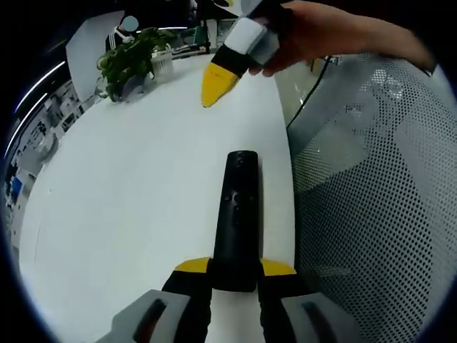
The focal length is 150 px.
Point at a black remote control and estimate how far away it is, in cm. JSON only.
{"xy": [233, 267], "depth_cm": 10.3}
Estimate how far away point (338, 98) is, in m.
0.139
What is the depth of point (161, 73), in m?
0.418
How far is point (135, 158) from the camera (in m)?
0.207
